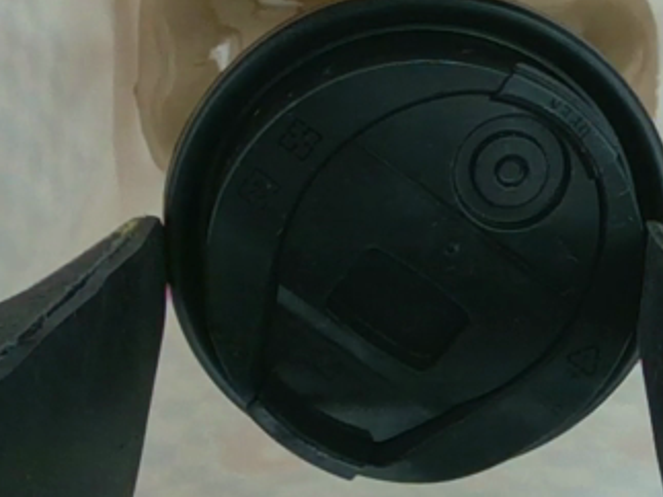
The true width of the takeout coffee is 8.1 cm.
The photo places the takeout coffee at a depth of 13.7 cm.
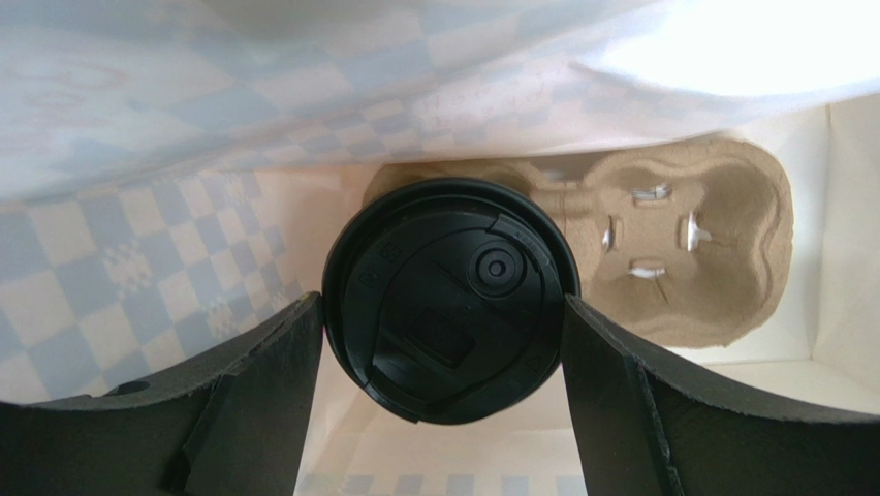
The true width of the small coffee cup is 7.5 cm.
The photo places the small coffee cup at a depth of 13.6 cm.
